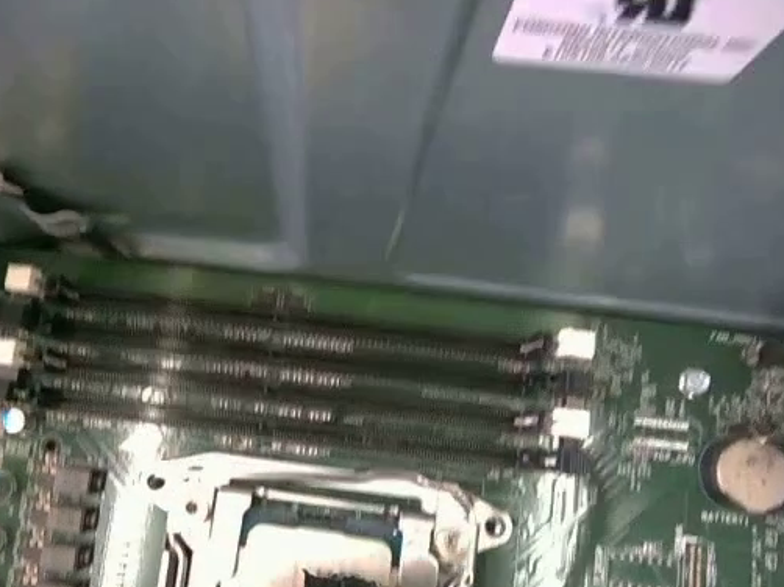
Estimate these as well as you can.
**Question:** To pick up the coin battery, how wide is it across?
**Answer:** 21mm

**Question:** distance from camera to the coin battery?
**Answer:** 164mm

**Question:** How far is it from the cpu at pixel (274, 569) over to the coin battery at pixel (748, 475)?
**Answer:** 130mm

